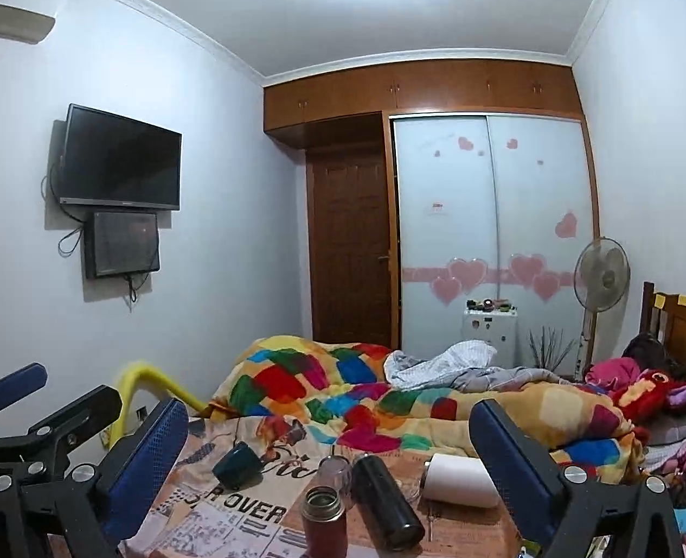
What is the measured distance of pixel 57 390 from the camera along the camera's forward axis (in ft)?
3.060

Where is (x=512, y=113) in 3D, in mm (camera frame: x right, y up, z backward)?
(1254, 1242, -2029)

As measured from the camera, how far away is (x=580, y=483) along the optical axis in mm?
63

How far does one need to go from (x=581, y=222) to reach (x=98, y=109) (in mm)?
2945

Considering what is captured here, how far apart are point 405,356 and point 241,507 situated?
0.974 meters

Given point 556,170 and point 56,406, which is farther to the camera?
point 556,170

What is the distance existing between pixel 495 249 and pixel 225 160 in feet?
6.506

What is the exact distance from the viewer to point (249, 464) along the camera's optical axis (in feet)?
1.785

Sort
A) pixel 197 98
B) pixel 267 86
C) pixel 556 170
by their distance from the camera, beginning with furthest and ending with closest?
pixel 267 86 > pixel 556 170 > pixel 197 98

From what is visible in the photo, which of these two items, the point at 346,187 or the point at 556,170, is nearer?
the point at 556,170

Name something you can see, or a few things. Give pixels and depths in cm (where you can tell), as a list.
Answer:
- black flask (385, 500): 42.7 cm
- dark green cup (238, 464): 53.7 cm
- red plush toy (655, 386)
- clear plastic cup (334, 471)
- white flask (460, 481): 44.0 cm

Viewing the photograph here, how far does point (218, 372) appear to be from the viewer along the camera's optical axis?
6.602 feet

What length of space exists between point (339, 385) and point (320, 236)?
221.2 centimetres

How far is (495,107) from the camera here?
6.770 feet

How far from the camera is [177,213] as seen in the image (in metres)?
1.713

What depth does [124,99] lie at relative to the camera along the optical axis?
1.257 metres

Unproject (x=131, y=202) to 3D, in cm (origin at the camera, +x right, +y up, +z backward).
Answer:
(-97.4, 37.8, -131.2)

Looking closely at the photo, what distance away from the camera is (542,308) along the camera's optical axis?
2074 millimetres
